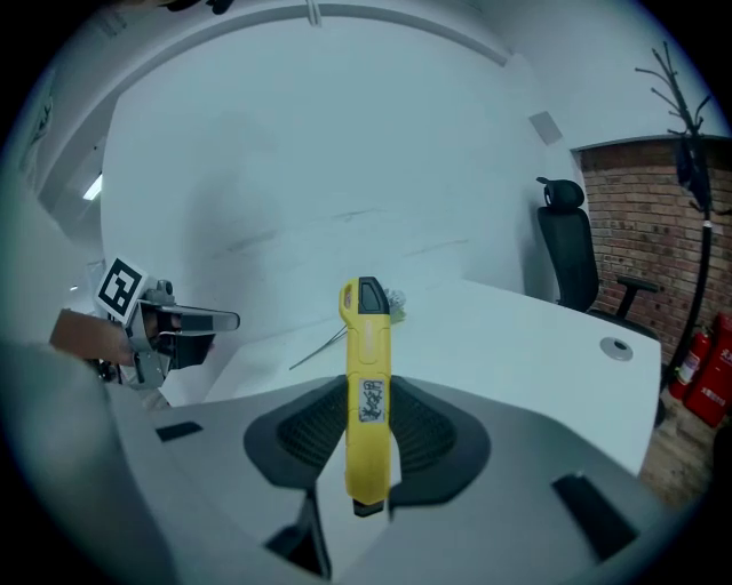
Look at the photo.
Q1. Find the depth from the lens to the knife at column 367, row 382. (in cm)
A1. 10.1cm

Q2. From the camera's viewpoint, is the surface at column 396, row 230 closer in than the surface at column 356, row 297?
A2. no

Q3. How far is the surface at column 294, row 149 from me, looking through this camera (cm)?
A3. 39.6cm

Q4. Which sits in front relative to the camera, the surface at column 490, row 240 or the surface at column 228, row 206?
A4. the surface at column 228, row 206

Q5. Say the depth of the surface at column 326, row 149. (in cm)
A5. 41.9cm

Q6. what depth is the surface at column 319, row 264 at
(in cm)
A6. 48.8cm

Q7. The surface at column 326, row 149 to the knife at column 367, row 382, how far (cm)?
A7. 58.8cm

